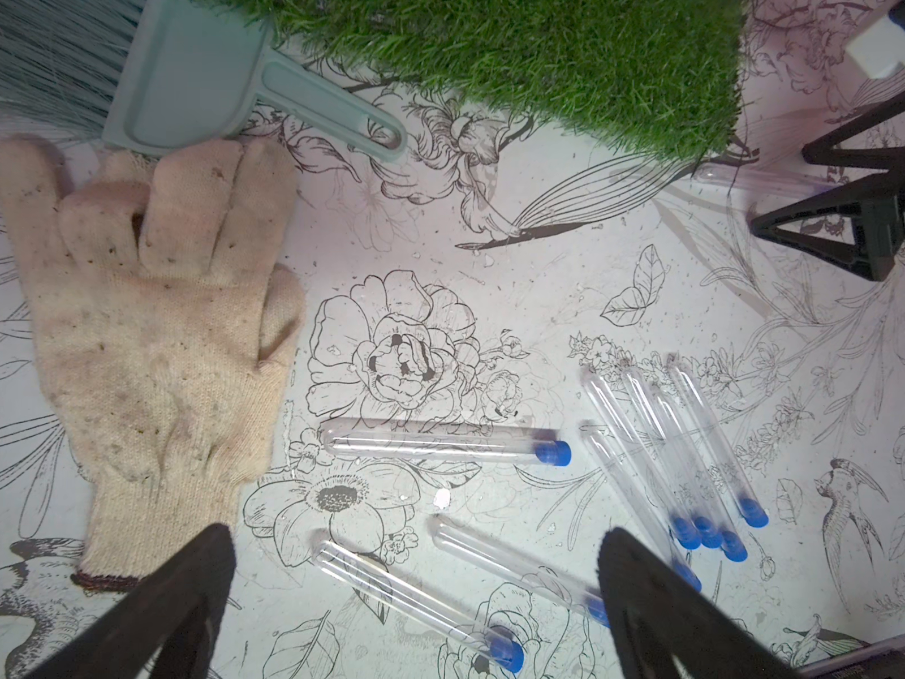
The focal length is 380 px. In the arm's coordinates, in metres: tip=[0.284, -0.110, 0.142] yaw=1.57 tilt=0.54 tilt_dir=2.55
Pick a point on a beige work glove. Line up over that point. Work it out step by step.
Beige work glove: pixel (167, 309)
Where the gripper would land: (348, 418)
Gap right in the picture ≈ -0.085 m
Gap up in the picture ≈ 0.059 m
Picture right, in the arm's axes = (cos(yaw), sin(yaw)) = (cos(1.57), sin(1.57)) = (0.001, 1.000)
Picture up, in the arm's axes = (-sin(yaw), cos(yaw)) = (-1.000, 0.001)
Move = gap right × picture right + gap up × picture up = -0.085 × (0.001, 1.000) + 0.059 × (-1.000, 0.001) = (-0.059, -0.085) m
Target = tip + move = (0.284, -0.110) + (-0.059, -0.085) = (0.225, -0.195) m
Length of the move = √((-0.059)² + (-0.085)²) = 0.103 m
Lined up to begin with (within 0.02 m)? 0.103 ≥ 0.02, so no
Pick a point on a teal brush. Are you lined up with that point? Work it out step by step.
Teal brush: pixel (156, 74)
Where the gripper would land: (348, 418)
Gap right in the picture ≈ -0.088 m
Gap up in the picture ≈ 0.161 m
Picture right, in the arm's axes = (cos(yaw), sin(yaw)) = (cos(1.57), sin(1.57)) = (0.001, 1.000)
Picture up, in the arm's axes = (-sin(yaw), cos(yaw)) = (-1.000, 0.001)
Move = gap right × picture right + gap up × picture up = -0.088 × (0.001, 1.000) + 0.161 × (-1.000, 0.001) = (-0.161, -0.088) m
Target = tip + move = (0.284, -0.110) + (-0.161, -0.088) = (0.123, -0.198) m
Length of the move = √((-0.161)² + (-0.088)²) = 0.183 m
Lined up (within 0.02 m)? 0.183 ≥ 0.02, so no
